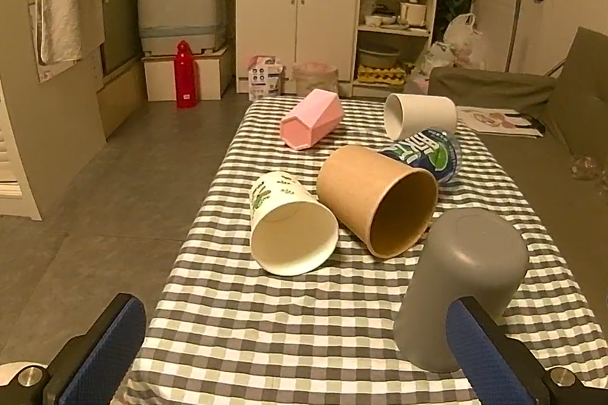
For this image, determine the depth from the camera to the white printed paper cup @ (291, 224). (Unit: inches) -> Approx. 11.2 inches.
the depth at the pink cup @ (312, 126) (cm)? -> Approx. 46.5 centimetres.
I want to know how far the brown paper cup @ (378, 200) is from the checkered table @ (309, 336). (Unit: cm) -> Approx. 11.5 centimetres.
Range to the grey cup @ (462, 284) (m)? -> Approx. 0.182 metres.
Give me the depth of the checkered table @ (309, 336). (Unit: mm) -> Approx. 249 millimetres.
